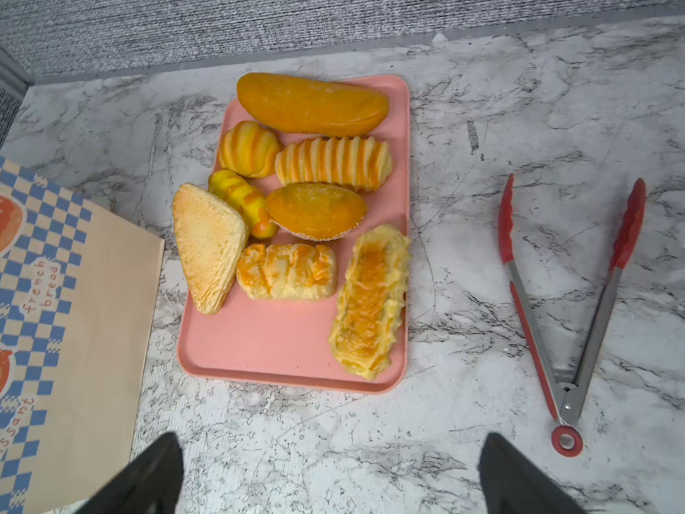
What's the overall length of the ridged pastry at x=370, y=303? [meters] -> Approximately 0.146 m.
What's the minimum gripper opening that fits around the ridged pastry at x=370, y=303? [meters] -> Approximately 0.064 m.
What's the distance from my viewpoint to the pink tray? [meters] -> Approximately 0.384 m.
Which one's nearer, the long loaf at x=351, y=163 or the ridged pastry at x=370, y=303? -> The ridged pastry.
how far away is the ridged pastry at x=370, y=303 from the pink tray at x=262, y=342
[meters] -> Approximately 0.140 m.
